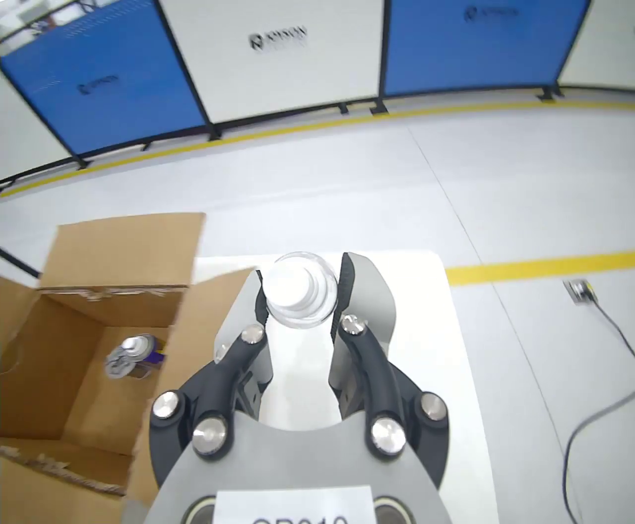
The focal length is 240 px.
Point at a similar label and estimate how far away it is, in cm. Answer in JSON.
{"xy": [295, 506], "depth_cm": 5.2}
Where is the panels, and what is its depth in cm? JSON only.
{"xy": [277, 54], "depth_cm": 170.9}
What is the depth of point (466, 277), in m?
1.047
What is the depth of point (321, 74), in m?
1.815
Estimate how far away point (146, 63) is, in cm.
168.9
